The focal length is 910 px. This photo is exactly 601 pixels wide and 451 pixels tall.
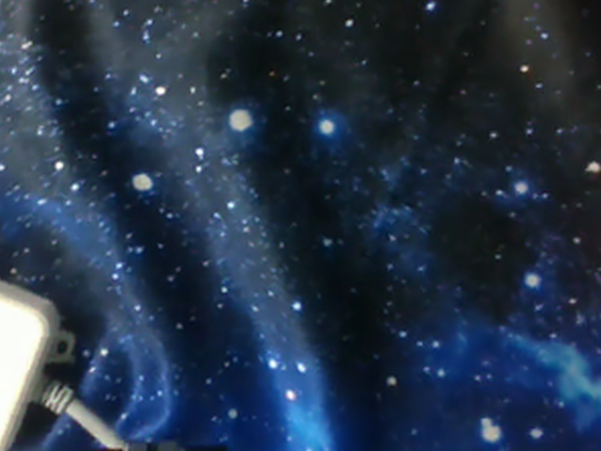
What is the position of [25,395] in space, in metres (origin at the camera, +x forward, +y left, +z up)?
(0.383, 0.117, -0.073)

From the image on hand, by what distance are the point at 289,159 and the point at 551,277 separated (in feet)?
0.39

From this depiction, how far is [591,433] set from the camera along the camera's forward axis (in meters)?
0.41

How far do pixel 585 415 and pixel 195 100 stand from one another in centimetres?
21.1

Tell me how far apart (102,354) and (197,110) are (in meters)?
0.12

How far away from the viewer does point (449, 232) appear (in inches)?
15.78

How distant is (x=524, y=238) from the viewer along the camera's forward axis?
0.40m

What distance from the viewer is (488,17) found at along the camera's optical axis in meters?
0.39

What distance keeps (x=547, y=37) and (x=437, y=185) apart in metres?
0.07

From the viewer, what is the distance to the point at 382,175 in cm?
39.7

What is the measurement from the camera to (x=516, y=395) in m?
0.41

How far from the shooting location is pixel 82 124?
38.9cm

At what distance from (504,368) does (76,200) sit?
197mm

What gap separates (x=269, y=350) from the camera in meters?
0.40

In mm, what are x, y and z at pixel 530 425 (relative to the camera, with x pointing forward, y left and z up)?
(412, -97, -85)

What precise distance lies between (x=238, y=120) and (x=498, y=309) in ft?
0.45

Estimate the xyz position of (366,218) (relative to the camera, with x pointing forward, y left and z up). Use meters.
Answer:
(0.398, -0.028, 0.003)

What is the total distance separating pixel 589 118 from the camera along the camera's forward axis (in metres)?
0.39
